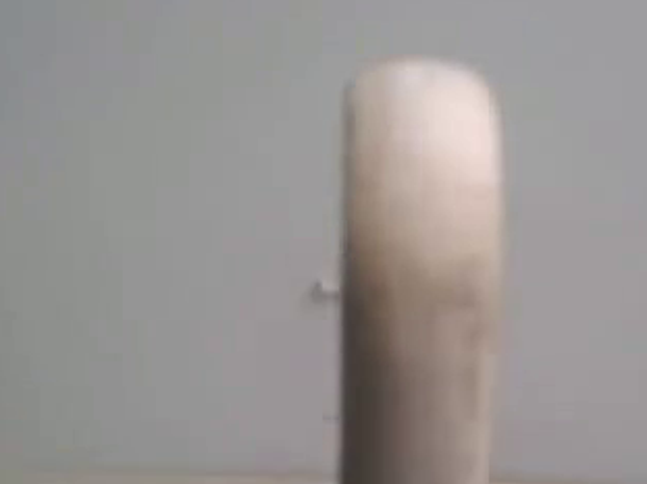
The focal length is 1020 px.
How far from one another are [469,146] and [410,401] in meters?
0.019

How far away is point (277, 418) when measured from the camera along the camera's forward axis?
63.1 centimetres

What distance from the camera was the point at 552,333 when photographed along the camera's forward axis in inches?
20.71

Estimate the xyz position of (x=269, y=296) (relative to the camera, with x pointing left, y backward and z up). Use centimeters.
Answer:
(3.1, -59.6, -3.1)

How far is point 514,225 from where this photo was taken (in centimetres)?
51.1

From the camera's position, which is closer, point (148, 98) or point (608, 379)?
point (608, 379)

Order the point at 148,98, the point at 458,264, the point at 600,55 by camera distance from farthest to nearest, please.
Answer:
1. the point at 148,98
2. the point at 600,55
3. the point at 458,264

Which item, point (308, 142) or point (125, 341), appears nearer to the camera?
point (308, 142)

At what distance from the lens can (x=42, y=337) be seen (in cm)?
69.2

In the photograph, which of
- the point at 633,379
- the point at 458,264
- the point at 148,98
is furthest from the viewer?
the point at 148,98

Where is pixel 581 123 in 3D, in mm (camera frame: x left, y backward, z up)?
(-121, -476, 56)

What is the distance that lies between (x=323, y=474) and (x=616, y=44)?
32.0cm

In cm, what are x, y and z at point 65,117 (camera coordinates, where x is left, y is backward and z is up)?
(14.9, -60.9, 7.2)

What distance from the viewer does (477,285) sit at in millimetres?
70

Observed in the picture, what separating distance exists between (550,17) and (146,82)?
0.228 m

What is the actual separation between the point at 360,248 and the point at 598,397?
486 mm

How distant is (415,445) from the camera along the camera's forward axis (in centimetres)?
7.3

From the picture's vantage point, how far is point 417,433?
0.073 m

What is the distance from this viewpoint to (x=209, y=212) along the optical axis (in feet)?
1.937

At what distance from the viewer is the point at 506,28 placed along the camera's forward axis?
1.553 ft

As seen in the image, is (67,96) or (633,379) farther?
(67,96)

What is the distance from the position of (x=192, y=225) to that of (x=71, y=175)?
83 millimetres

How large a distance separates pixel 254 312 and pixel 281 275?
0.034 meters
